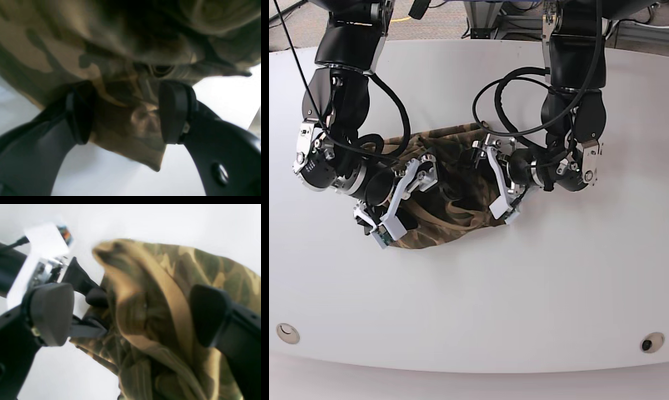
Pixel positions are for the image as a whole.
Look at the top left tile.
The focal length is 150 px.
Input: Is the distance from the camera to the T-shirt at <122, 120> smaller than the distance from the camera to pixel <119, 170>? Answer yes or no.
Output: yes
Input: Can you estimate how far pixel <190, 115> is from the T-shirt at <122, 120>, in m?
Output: 0.049m
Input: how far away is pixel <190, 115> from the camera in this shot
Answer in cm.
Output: 7.8cm
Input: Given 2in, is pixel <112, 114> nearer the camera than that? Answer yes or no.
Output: no
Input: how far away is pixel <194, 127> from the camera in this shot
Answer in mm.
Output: 78mm
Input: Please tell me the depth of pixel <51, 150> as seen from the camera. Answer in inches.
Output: 2.8in
